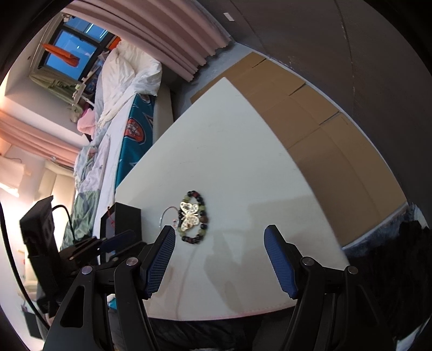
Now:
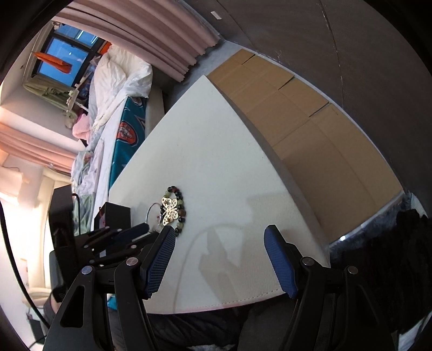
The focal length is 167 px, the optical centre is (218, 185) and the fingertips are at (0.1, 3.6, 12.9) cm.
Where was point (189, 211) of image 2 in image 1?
[212, 217]
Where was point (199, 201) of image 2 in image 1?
[223, 207]
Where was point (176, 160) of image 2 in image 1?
[196, 163]
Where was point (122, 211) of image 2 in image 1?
[132, 212]
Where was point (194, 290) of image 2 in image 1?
[202, 298]
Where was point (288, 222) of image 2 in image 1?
[313, 228]
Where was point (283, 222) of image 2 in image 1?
[307, 228]
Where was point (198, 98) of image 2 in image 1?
[218, 98]
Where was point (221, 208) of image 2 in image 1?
[248, 215]
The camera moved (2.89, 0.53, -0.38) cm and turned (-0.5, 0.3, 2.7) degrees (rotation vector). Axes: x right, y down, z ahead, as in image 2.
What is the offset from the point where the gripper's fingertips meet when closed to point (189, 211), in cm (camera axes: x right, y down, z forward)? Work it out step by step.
In image 1: (212, 217)
Lens distortion: small
Corrected for the turn = (212, 217) rotated by (0.5, -0.3, -2.7) degrees = (213, 216)
Disparity in x = 213 - 189 = 24 px
Pixels from centre = 213 - 218 = -5 px
Depth = (focal length × move right - pixels from centre × move ahead) / disparity = (167 × 2.89 - (-5) × (-0.38)) / 24 = (482.63 - 1.9) / 24 = 480.73 / 24 = 20.0 cm
Right of the camera = (x - centre x) × depth / focal length = (189 - 218) × 20.0 / 167 = -3.5 cm
Down from the camera = (y - centre y) × depth / focal length = (211 - 185) × 20.0 / 167 = 3.1 cm
From the fingertips = (right, down, depth) - fingertips = (-3.5, 3.1, 20.0) - (0.1, 3.6, 12.9) = (-3.6, -0.5, 7.1) cm
Between the fingers? no
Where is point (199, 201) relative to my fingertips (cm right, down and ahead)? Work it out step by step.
In image 1: (223, 207)
Lens distortion: small
Corrected for the turn = (223, 207) rotated by (0.5, -0.3, -2.7) degrees = (223, 205)
Disparity in x = 223 - 199 = 24 px
Pixels from centre = 223 - 218 = 5 px
Depth = (focal length × move right - pixels from centre × move ahead) / disparity = (167 × 2.89 - 5 × (-0.38)) / 24 = (482.63 - (-1.9)) / 24 = 484.53 / 24 = 20.2 cm
Right of the camera = (x - centre x) × depth / focal length = (199 - 218) × 20.2 / 167 = -2.3 cm
Down from the camera = (y - centre y) × depth / focal length = (201 - 185) × 20.2 / 167 = 1.9 cm
From the fingertips = (right, down, depth) - fingertips = (-2.3, 1.9, 20.2) - (0.1, 3.6, 12.9) = (-2.4, -1.7, 7.3) cm
Between the fingers? no
